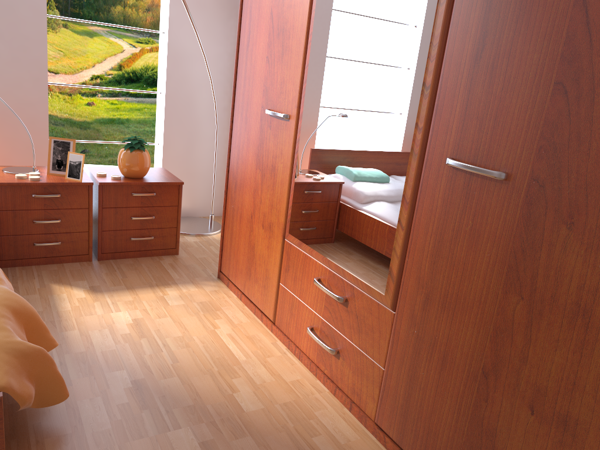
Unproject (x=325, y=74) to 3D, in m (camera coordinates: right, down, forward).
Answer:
(0.09, -0.52, 1.78)

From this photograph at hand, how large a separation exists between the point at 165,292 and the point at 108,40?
3.30m

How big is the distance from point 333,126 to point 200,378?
100cm

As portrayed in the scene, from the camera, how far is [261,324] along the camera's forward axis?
7.47ft

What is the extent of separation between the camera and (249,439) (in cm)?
157

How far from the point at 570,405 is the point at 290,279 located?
1.17 metres

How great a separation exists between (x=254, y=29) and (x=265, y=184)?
0.67 meters

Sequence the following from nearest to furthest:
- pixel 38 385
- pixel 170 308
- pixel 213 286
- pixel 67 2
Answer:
pixel 38 385
pixel 170 308
pixel 213 286
pixel 67 2

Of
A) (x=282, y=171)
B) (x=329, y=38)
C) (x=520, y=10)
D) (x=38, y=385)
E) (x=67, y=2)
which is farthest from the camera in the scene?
(x=67, y=2)

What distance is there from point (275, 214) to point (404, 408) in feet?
3.10

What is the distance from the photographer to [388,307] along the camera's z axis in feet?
5.14

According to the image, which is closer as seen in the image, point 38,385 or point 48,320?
point 38,385

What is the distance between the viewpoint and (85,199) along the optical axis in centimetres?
261

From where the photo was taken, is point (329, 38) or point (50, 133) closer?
point (329, 38)

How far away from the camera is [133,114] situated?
507 centimetres

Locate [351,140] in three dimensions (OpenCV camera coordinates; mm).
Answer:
(165, -273, 1676)

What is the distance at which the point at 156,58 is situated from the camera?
16.3 feet

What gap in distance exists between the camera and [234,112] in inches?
96.3

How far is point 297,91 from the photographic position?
1956 millimetres

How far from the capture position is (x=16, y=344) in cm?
136

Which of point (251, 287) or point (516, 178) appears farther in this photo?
point (251, 287)

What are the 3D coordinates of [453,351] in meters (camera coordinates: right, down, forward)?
(0.40, 0.33, 1.35)

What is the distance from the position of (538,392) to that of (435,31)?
0.91 metres
